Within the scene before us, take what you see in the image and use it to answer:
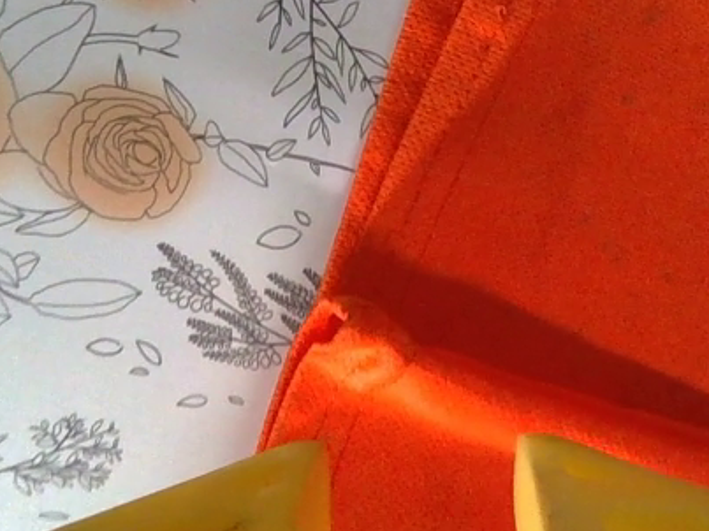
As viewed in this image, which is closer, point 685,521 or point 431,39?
point 685,521

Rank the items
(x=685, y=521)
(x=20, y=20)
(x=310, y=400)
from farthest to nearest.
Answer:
(x=310, y=400) → (x=20, y=20) → (x=685, y=521)

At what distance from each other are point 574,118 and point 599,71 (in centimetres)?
1.1

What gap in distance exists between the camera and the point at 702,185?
151mm

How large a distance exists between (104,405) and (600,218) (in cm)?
11.5

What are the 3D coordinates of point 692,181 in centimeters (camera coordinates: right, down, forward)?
(7.8, -1.9, 15.1)

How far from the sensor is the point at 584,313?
15.7 cm

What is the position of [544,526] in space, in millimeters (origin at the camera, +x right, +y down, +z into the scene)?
(21, 28, 74)

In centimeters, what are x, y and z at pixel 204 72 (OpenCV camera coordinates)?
(-2.9, -3.7, 13.3)

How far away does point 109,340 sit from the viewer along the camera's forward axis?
14.6 cm

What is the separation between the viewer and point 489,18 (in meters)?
0.135

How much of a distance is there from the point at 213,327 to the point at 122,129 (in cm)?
4.4

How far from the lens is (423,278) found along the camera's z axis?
0.150m

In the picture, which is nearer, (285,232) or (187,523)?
(187,523)

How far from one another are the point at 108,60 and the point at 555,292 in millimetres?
106

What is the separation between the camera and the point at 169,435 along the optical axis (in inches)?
6.05

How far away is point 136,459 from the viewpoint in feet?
0.506

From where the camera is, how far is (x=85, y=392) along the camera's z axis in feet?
0.488

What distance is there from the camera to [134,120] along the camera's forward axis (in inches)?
5.29

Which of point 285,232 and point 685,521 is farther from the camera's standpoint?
point 285,232

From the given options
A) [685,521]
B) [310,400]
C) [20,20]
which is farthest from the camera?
[310,400]

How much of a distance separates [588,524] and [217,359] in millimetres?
98

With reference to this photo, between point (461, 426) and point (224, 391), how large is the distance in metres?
0.053
